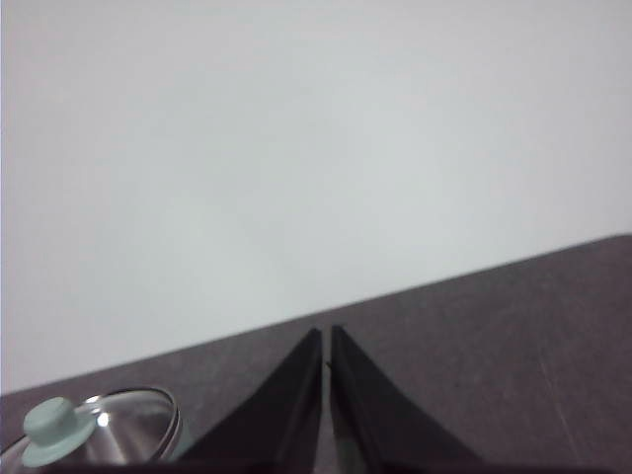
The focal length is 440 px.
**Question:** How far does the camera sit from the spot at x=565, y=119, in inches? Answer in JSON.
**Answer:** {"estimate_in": 27.9}

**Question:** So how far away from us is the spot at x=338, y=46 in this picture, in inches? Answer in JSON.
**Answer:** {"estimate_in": 27.1}

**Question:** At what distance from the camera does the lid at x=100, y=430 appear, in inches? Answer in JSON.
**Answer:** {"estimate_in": 13.3}

